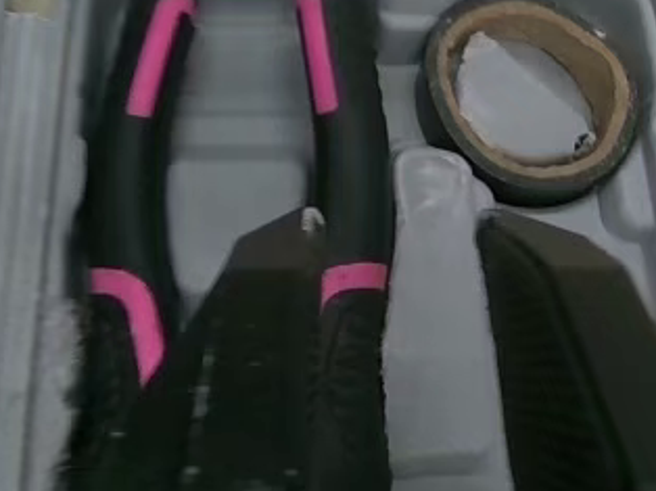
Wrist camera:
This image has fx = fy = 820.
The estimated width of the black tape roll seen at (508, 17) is 4 centimeters.
